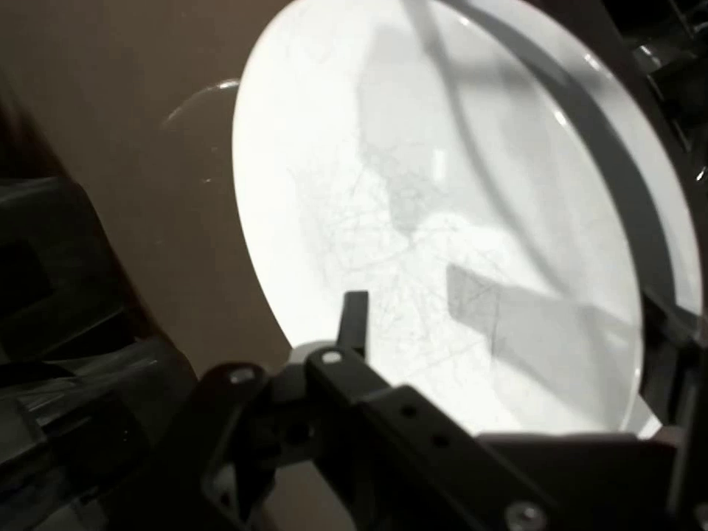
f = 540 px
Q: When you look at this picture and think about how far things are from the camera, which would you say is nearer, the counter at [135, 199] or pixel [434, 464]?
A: pixel [434, 464]
